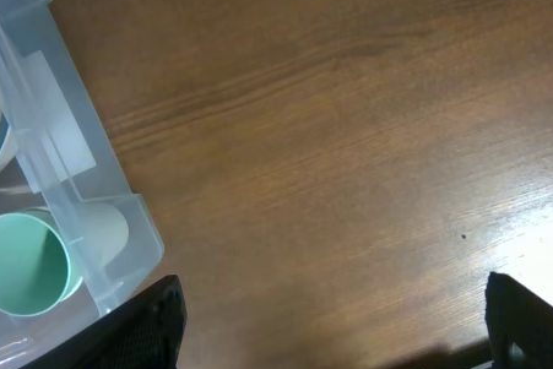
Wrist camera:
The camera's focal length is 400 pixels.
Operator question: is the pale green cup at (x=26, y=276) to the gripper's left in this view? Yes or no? Yes
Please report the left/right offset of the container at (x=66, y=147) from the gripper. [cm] 25.7 centimetres to the left
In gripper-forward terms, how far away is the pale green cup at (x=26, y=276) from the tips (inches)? 6.4 inches
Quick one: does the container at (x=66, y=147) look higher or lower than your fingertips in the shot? Higher
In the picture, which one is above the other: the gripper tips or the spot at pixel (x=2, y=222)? The spot at pixel (x=2, y=222)
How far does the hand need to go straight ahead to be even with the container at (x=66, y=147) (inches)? 11.1 inches
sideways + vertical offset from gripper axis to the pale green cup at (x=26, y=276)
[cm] 23.2 centimetres to the left, then 14.2 centimetres down
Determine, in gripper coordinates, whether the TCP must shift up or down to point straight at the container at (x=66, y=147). Down
